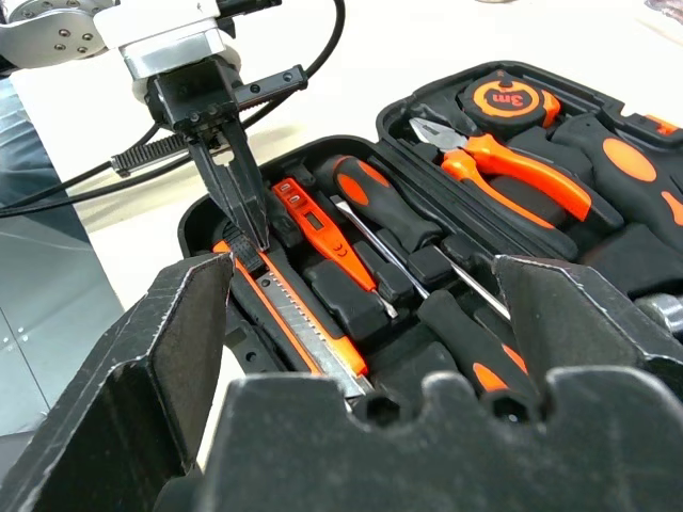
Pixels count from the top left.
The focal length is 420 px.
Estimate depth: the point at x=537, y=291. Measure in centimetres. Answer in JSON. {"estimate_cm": 8}
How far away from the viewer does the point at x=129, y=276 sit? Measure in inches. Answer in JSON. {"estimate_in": 11}
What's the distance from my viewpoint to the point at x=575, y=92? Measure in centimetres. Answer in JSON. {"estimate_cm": 30}
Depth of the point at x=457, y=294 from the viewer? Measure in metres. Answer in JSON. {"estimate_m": 0.22}
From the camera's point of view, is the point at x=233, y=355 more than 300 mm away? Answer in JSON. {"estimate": false}
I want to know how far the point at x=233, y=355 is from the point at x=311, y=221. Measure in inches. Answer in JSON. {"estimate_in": 4}
